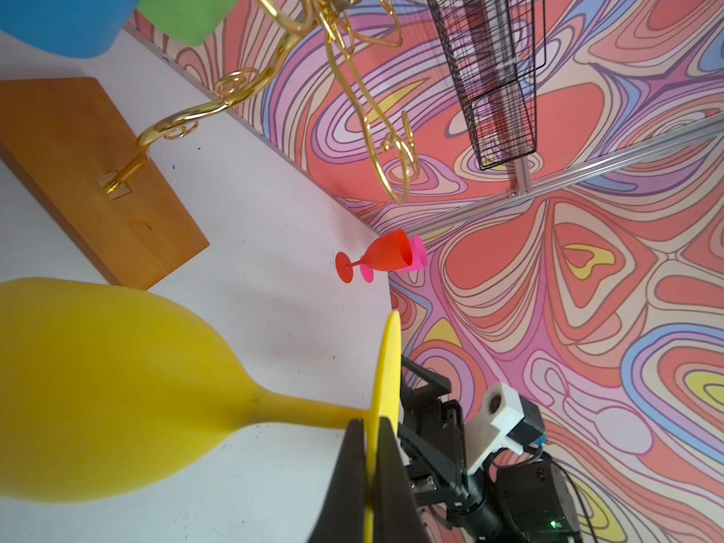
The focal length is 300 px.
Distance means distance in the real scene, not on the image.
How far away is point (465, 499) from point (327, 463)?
0.292m

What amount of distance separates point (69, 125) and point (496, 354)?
90.1cm

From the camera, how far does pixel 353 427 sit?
0.290 ft

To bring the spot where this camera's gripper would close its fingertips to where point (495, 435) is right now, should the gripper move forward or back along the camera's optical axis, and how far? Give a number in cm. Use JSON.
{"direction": "forward", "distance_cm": 19.6}

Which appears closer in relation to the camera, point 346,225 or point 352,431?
point 352,431

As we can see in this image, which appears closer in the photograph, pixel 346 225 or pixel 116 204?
pixel 116 204

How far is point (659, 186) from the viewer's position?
0.730 meters

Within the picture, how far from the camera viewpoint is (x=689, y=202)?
2.273 ft

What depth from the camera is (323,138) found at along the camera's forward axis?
0.670 m

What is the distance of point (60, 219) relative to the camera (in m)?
0.295

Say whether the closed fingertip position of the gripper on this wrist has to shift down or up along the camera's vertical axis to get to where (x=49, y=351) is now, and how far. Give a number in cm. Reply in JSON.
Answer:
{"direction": "up", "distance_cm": 2.4}

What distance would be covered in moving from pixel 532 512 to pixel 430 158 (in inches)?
26.29

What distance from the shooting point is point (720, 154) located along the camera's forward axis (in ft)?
2.254

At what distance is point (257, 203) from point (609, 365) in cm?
82.3

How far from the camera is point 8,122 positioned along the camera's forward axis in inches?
10.66

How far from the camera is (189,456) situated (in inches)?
4.47

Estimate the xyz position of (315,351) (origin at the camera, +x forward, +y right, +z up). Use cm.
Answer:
(59.2, -9.1, -14.4)

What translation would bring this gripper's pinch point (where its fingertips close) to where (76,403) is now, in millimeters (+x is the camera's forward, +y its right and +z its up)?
(3, -91, 10)

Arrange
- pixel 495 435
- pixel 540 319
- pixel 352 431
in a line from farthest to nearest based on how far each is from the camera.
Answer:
pixel 540 319
pixel 495 435
pixel 352 431

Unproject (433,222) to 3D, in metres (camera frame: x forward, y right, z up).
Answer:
(1.001, 0.235, 0.152)

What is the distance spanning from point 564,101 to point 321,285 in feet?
2.089

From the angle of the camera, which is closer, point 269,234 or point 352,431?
point 352,431

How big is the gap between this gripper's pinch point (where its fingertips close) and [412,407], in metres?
0.307

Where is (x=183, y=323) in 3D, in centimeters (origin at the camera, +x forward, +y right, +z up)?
(12.3, -7.2, -1.9)

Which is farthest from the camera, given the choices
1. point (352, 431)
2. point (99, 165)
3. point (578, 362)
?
point (578, 362)

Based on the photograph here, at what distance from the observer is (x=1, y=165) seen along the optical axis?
10.87 inches

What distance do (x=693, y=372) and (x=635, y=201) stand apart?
1.234ft
